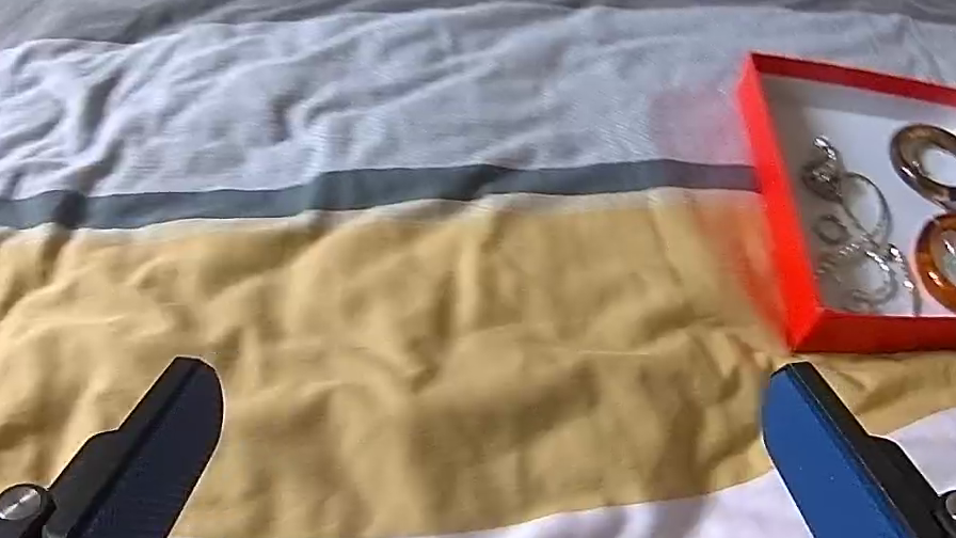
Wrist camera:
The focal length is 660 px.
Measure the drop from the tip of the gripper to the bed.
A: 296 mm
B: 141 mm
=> B
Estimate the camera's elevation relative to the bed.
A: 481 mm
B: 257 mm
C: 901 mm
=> B
